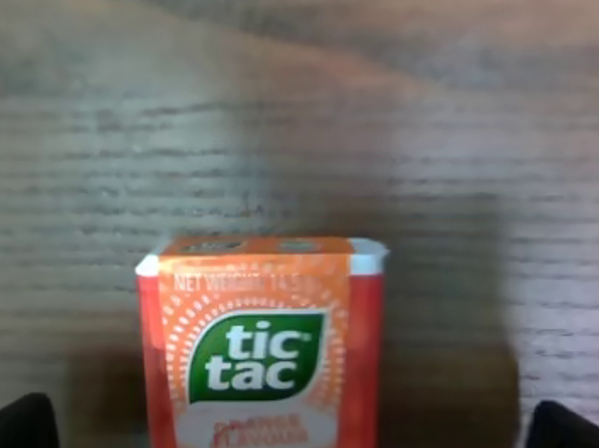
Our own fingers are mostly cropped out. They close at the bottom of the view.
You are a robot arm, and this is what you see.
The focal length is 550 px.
Prompt: How far does the camera sit from the small orange plastic mint box located at (263, 374)?
Response: About 8.3 cm.

Prompt: If I want the fingers aimed exactly at the small orange plastic mint box located at (263, 374), how do I shift them without going forward?
Response: 0.2 cm to the left / 1.8 cm up.

